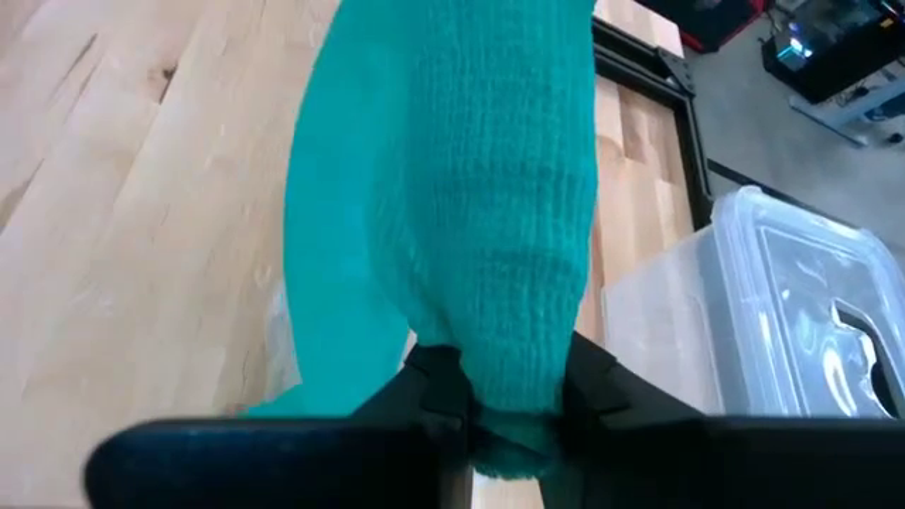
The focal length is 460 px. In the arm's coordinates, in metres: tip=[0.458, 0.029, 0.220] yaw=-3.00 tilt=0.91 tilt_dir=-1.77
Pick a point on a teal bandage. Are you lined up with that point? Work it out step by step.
Teal bandage: at (453, 212)
Spot straight below the gripper: (496, 328)
Gap right in the picture: about -0.024 m
Gap up in the picture: about 0.008 m
Picture right, in the arm's axes = (cos(yaw), sin(yaw)) = (cos(-3.00), sin(-3.00)) = (-0.990, -0.141)
Picture up, in the arm's axes = (-sin(yaw), cos(yaw)) = (0.141, -0.990)
Move = gap right * picture right + gap up * picture up = -0.024 * (-0.990, -0.141) + 0.008 * (0.141, -0.990) = (0.025, -0.005) m
Target = tip + move = (0.458, 0.029) + (0.025, -0.005) = (0.483, 0.024) m
Length of the move = sqrt(0.025^2 + (-0.005)^2) = 0.025 m
Lined up (within 0.02 m)? 0.025 >= 0.02, so no
